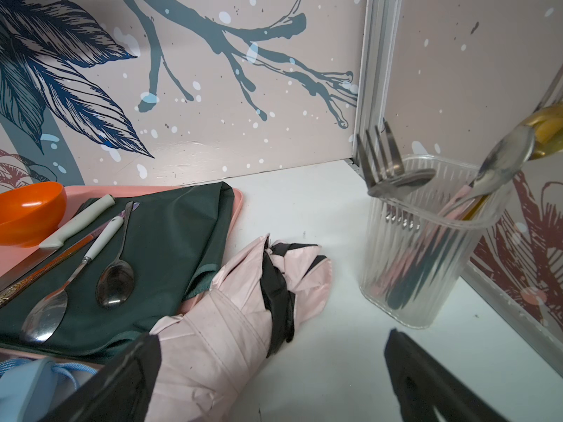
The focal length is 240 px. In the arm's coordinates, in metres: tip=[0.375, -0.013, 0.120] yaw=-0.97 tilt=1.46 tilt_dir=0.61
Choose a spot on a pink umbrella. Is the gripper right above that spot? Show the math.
Pink umbrella: at (224, 328)
Where the gripper would land: below the picture
Offset right in the picture ~ -0.036 m
Offset up in the picture ~ 0.043 m
Picture right, in the arm's axes = (cos(yaw), sin(yaw)) = (cos(-0.97), sin(-0.97)) = (0.565, -0.825)
Picture up, in the arm's axes = (-sin(yaw), cos(yaw)) = (0.825, 0.565)
Move = offset right * picture right + offset up * picture up = -0.036 * (0.565, -0.825) + 0.043 * (0.825, 0.565) = (0.015, 0.054) m
Goal = tip + move = (0.375, -0.013) + (0.015, 0.054) = (0.390, 0.041) m
Distance to move = sqrt(0.015**2 + 0.054**2) = 0.056 m
Lined up (within 0.02 m)? 0.056 >= 0.02, so no
